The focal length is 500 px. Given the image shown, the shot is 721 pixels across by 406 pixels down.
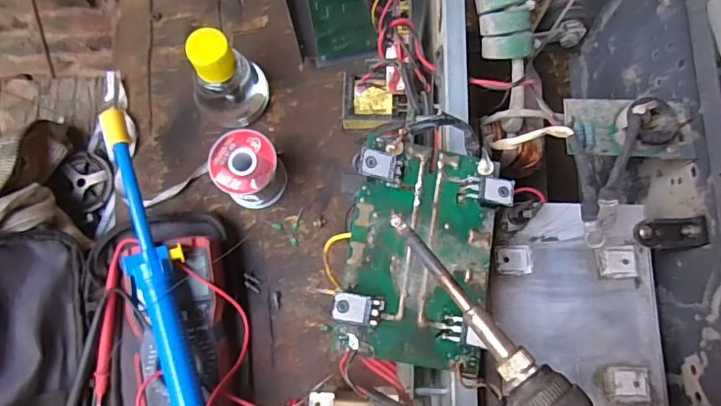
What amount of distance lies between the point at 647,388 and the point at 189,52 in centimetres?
44.8

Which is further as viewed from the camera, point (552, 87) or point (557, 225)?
point (552, 87)

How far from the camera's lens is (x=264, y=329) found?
49.8cm

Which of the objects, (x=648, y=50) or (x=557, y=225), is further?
(x=648, y=50)

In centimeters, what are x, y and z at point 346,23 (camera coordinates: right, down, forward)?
(-1.3, -17.3, 48.5)

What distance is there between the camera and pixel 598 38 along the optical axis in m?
0.514

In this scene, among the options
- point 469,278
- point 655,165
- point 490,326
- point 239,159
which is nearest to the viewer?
point 490,326

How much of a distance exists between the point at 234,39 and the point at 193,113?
0.101 metres

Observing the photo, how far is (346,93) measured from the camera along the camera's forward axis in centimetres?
39.1

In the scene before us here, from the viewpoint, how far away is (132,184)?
0.457 m

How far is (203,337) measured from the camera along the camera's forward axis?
0.457 metres

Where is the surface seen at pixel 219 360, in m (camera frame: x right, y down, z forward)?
(-0.128, 0.142, 0.453)

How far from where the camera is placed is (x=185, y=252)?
0.463m

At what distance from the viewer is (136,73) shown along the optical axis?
558mm

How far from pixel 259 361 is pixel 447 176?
11.57 inches

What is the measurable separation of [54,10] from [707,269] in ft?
3.088

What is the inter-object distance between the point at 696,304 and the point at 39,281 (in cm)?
53.9

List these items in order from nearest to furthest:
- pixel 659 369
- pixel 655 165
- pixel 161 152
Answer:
pixel 659 369 → pixel 655 165 → pixel 161 152

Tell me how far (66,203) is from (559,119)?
481mm

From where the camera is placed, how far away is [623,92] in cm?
46.0

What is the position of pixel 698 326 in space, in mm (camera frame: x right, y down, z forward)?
(235, 85, 349)

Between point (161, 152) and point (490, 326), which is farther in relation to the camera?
point (161, 152)

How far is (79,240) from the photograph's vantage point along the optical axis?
480mm
